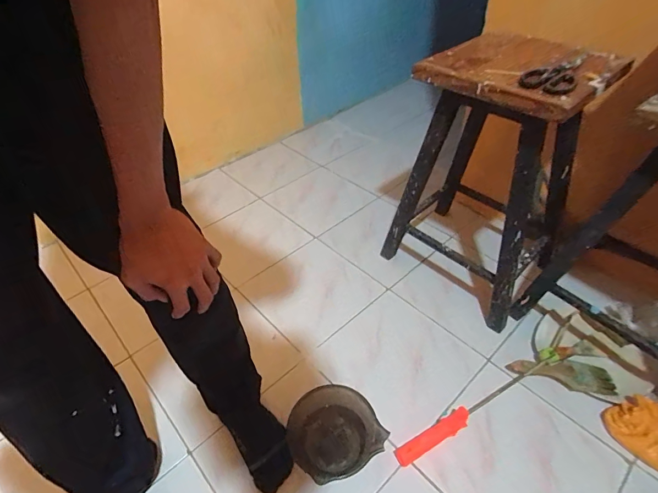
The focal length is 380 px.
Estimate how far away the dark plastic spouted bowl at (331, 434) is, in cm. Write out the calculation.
Endpoints: (294, 461), (372, 407)
Real size: about 18.6 cm
Size in the image = sqrt((372 - 294)^2 + (461 - 407)^2) = 95 px
Distance = focal length * real size / size in the image = 380 * 18.6 / 95 = 74.4 cm
